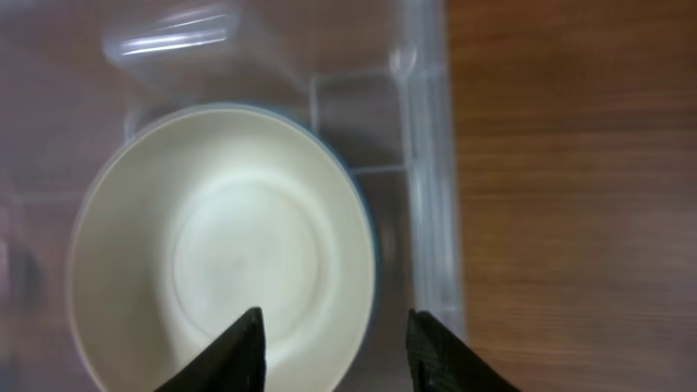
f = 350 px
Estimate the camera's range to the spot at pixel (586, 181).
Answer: 22.9 cm
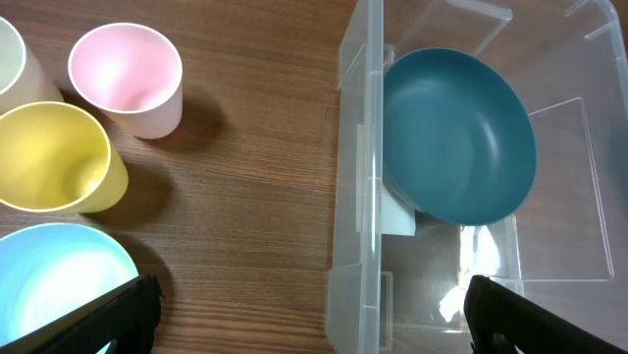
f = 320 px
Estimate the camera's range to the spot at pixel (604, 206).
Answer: 30.9 cm
